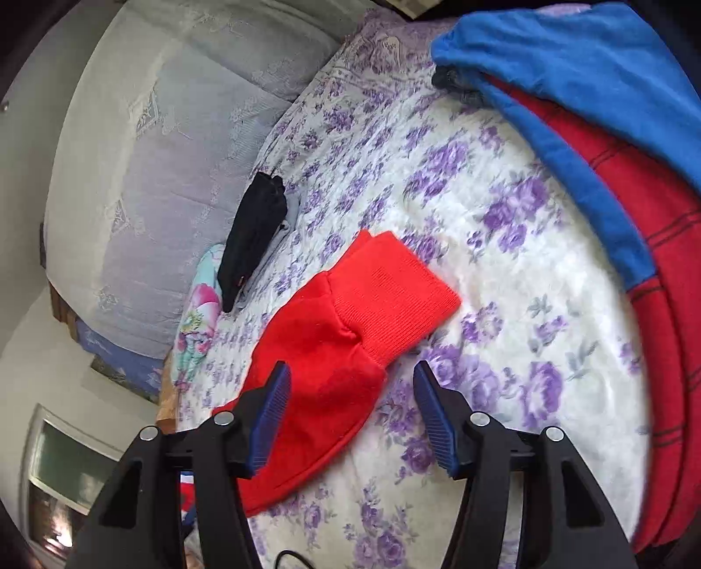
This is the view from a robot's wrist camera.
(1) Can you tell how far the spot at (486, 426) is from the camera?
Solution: 6.8 centimetres.
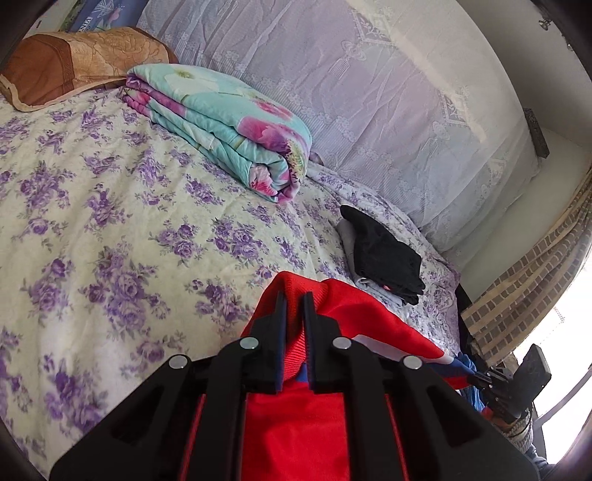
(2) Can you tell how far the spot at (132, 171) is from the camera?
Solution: 20.6 centimetres.
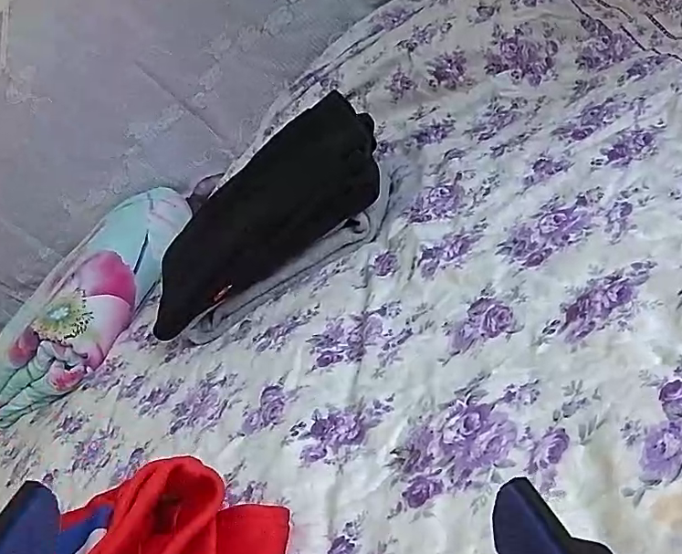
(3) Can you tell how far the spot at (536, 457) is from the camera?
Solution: 21.1 centimetres.
